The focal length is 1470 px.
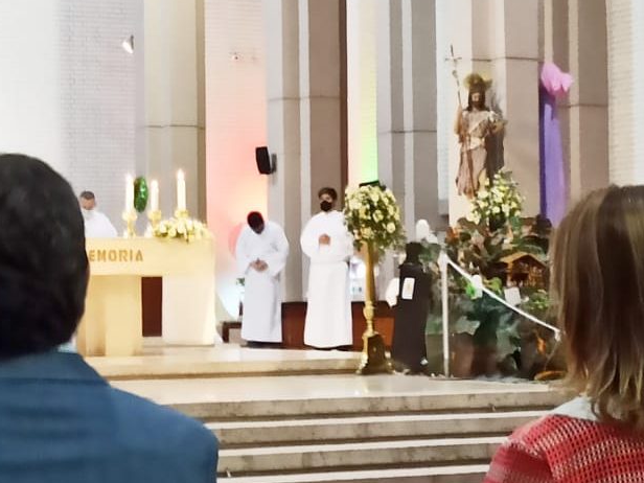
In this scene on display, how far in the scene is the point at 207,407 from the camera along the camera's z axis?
26.9 ft

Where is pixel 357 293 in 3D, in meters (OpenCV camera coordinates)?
(0.41, 0.61, 17.27)

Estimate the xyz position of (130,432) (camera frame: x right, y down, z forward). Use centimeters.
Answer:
(-20, 20, 154)

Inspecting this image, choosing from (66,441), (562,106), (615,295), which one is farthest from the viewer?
(562,106)

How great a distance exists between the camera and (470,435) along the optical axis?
345 inches

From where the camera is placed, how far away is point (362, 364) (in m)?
11.1

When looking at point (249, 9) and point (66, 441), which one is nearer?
point (66, 441)

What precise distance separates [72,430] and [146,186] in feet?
49.3

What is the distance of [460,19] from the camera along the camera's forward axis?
42.3 feet

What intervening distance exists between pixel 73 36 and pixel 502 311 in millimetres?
10105

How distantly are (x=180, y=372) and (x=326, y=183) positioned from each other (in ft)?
21.4

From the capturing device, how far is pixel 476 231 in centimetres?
1093

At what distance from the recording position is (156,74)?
17009 mm

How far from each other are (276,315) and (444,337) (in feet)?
18.9

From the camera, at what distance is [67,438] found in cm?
150

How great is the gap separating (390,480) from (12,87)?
1159 cm

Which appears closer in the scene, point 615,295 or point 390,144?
point 615,295

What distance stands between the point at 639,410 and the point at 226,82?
16.5 metres

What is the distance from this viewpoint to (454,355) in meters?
10.6

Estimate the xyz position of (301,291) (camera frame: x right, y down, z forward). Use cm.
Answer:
(-24, 58, 1718)

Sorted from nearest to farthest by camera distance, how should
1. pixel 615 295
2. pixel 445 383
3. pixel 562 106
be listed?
pixel 615 295, pixel 445 383, pixel 562 106

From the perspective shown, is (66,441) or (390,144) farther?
(390,144)

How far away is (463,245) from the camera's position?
10.8m
